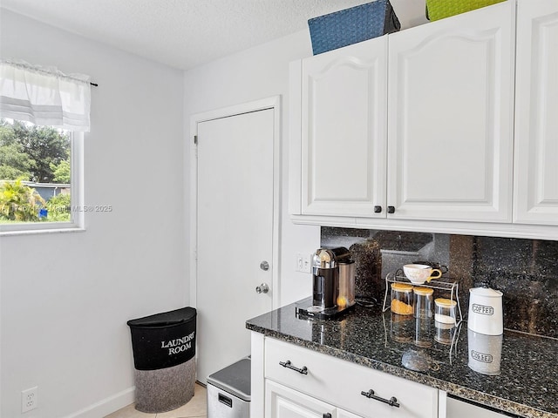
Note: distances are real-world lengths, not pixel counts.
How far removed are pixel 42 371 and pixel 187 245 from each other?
1230 mm

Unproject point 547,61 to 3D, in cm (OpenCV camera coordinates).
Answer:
(90, -49, 119)

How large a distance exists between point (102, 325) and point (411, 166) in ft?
7.20

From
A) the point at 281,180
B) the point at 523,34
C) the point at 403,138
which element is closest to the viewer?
the point at 523,34

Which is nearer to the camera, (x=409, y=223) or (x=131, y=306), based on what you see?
(x=409, y=223)

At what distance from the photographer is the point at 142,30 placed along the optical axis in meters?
2.18

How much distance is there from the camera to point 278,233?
230 cm

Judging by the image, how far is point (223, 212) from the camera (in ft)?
8.63

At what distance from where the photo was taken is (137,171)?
259 centimetres

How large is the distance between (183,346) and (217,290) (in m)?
0.45

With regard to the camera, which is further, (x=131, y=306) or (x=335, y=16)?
(x=131, y=306)

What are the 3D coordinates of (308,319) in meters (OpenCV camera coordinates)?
(0.14, 0.52, 1.67)

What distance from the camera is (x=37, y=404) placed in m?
2.10

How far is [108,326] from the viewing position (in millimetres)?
2438

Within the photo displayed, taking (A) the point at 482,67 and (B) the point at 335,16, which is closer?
(A) the point at 482,67

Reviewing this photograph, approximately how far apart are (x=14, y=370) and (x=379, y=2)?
269 cm

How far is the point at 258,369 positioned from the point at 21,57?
2130mm

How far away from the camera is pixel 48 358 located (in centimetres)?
215

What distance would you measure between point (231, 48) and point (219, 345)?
2.15 m

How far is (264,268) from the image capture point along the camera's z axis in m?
2.39

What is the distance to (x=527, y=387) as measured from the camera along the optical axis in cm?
107

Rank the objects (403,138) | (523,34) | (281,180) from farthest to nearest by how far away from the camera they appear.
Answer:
(281,180), (403,138), (523,34)

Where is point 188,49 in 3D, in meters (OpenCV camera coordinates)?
(-0.62, -1.11, 2.46)
